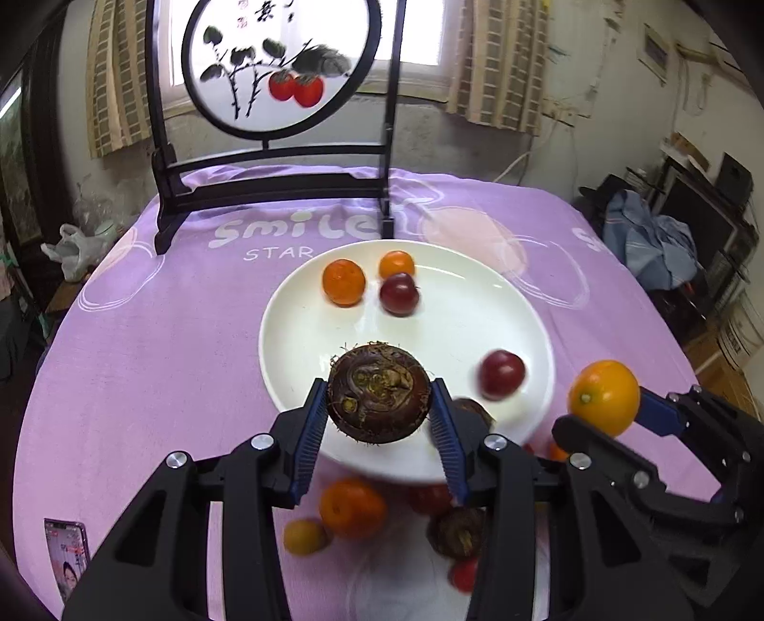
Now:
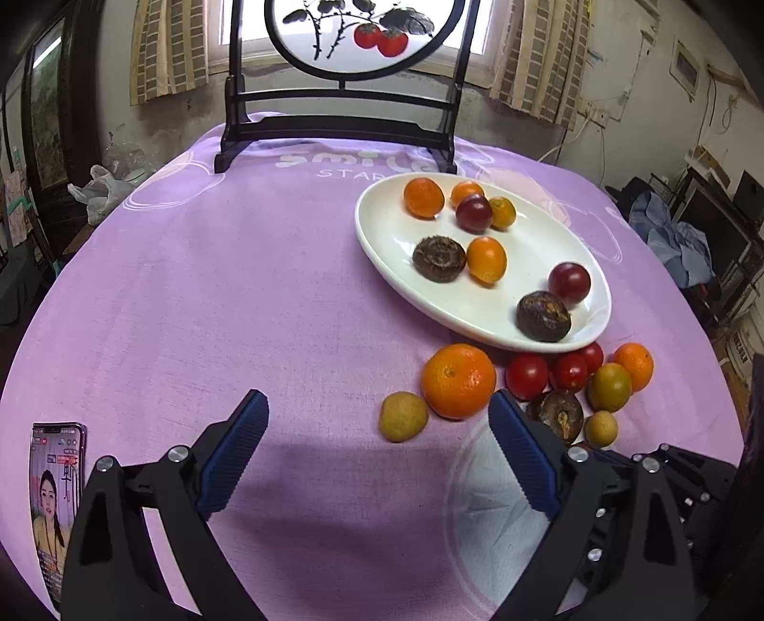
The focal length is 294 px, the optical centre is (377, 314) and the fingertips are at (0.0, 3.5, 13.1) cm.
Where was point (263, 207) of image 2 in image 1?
[192, 306]
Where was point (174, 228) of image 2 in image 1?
[119, 336]
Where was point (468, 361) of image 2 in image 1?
[355, 501]
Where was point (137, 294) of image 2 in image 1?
[99, 410]
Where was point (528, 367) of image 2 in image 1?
[428, 493]
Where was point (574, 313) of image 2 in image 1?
[505, 408]
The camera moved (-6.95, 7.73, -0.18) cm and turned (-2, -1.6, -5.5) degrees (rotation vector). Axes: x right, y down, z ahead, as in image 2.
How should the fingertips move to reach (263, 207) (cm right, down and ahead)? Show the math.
Same point in image 1: (192, 306)
Lens distortion: too large to triangulate
Depth by eye ≈ 27.8 cm
Right of the camera ≈ -11.9 cm
Down from the camera ≈ -11.2 cm
Offset = (right, down, depth) − fingertips = (-11.9, -11.2, 27.8) − (0.0, 3.5, 13.1) = (-11.9, -14.7, 14.7) cm
Would closing now pinch that exact spot? no
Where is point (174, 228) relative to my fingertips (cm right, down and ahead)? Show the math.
Same point in image 1: (119, 336)
Lens distortion: too large to triangulate
Depth by eye ≈ 24.2 cm
Right of the camera ≈ -21.0 cm
Down from the camera ≈ -8.9 cm
Offset = (right, down, depth) − fingertips = (-21.0, -8.9, 24.2) − (0.0, 3.5, 13.1) = (-21.0, -12.4, 11.1) cm
Would closing now pinch that exact spot? no
